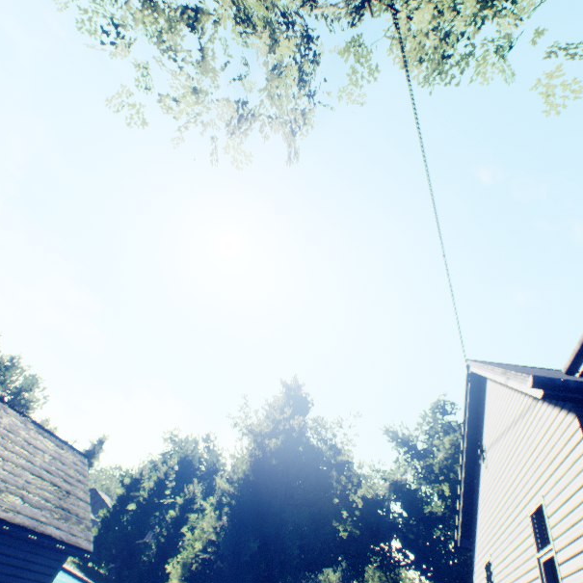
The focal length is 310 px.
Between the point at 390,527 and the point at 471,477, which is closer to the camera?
the point at 471,477

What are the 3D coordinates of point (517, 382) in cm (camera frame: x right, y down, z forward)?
(450, 180, 614)

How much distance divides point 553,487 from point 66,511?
42.6 feet

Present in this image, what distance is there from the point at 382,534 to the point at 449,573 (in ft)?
30.4

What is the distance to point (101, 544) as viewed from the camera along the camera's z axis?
3986 cm

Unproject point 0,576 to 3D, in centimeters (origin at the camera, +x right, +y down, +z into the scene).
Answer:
(-742, 727, 781)

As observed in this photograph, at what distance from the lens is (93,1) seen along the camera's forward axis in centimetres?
807

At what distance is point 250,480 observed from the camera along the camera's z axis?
3134 centimetres

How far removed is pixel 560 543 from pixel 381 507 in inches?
2014

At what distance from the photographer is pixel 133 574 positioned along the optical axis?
38912 mm

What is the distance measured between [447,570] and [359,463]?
21.8 metres

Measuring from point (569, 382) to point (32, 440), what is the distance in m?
14.2

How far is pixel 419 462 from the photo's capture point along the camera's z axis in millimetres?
45995

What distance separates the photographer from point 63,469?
10671mm

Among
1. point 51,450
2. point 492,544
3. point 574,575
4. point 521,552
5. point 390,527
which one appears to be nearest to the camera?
point 574,575

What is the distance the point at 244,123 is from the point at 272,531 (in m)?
32.6

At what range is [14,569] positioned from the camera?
26.6 ft

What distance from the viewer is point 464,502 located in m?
11.5

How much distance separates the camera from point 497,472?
339 inches

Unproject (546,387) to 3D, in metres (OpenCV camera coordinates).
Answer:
(4.03, 1.52, 4.88)

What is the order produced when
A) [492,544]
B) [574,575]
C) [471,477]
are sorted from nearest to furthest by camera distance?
[574,575] → [492,544] → [471,477]

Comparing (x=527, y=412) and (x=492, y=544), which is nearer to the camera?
(x=527, y=412)

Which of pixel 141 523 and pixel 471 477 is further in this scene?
pixel 141 523
